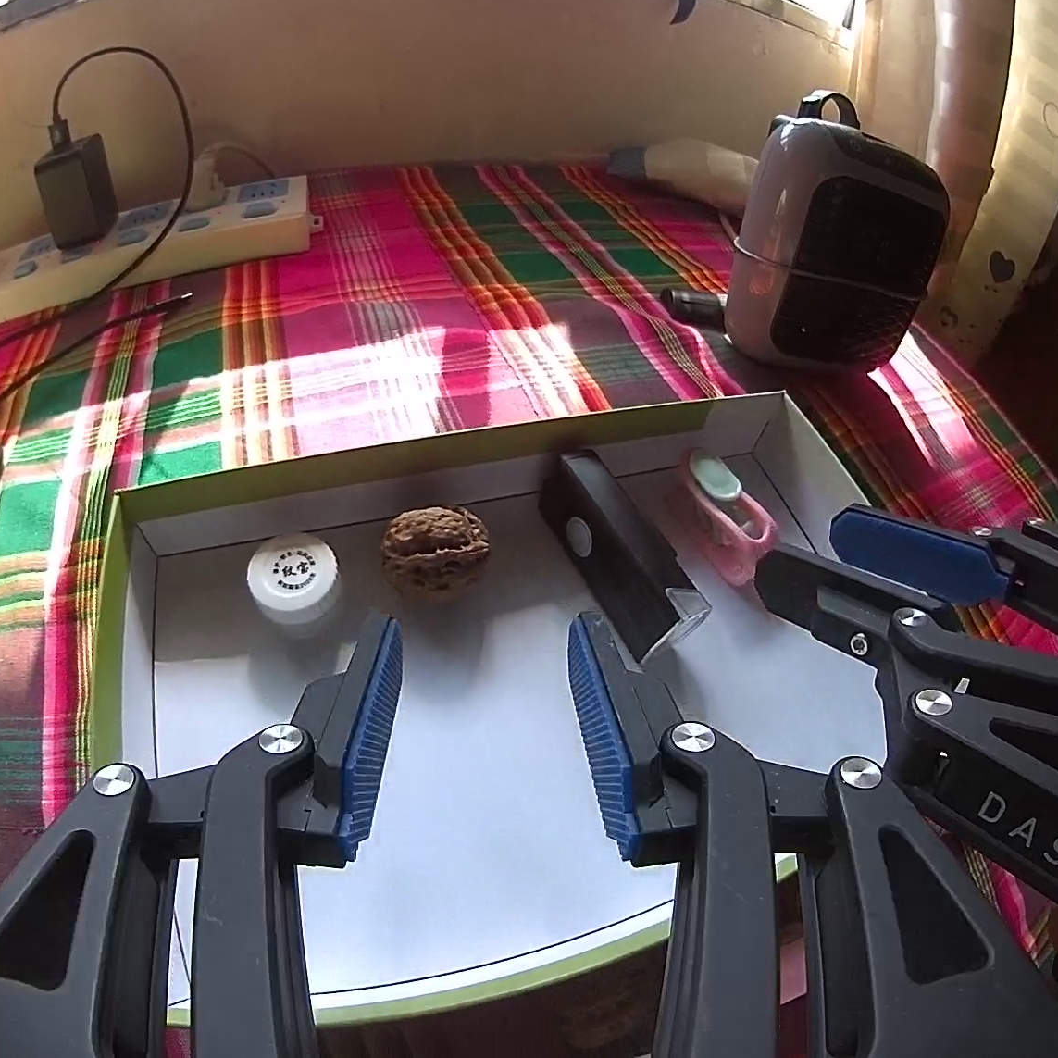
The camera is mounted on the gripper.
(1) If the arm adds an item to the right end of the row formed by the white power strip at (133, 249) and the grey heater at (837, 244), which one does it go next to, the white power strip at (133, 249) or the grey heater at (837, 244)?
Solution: the grey heater
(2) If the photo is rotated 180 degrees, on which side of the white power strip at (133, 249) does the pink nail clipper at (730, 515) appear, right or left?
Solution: left
